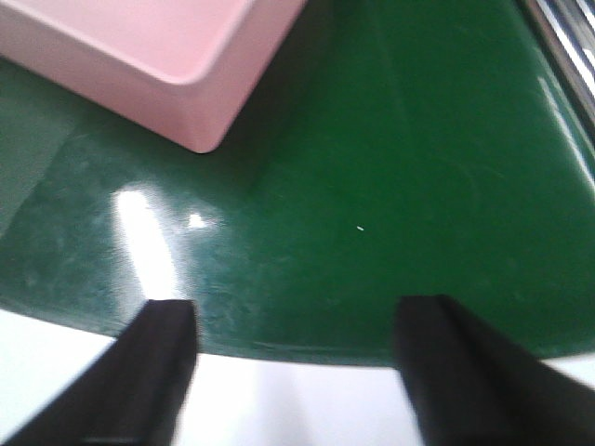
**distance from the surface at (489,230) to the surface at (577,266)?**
6.2 cm

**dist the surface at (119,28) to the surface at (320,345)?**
25.5 cm

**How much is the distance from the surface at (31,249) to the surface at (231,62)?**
16.9 cm

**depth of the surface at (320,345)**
27.9 cm

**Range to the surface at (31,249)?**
28.7 cm

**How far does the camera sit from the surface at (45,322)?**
27.0 cm

